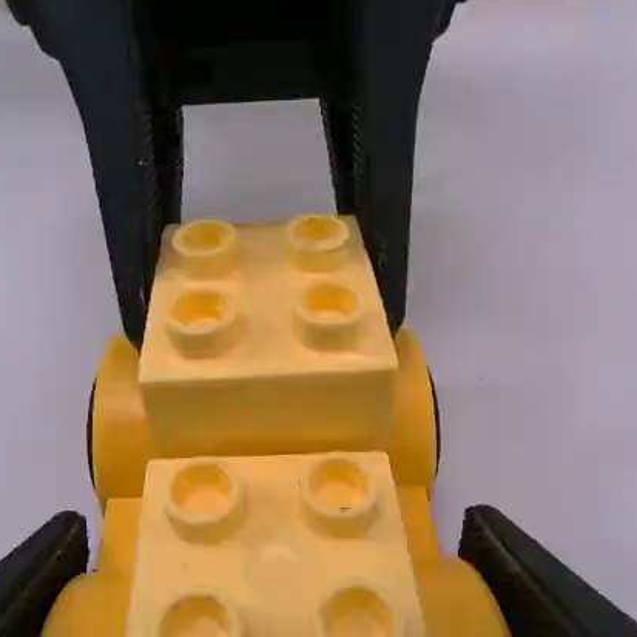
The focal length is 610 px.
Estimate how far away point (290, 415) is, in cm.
7.8
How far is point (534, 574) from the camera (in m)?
0.072
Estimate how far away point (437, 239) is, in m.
0.182
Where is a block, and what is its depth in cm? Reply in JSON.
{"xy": [275, 577], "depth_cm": 6.6}
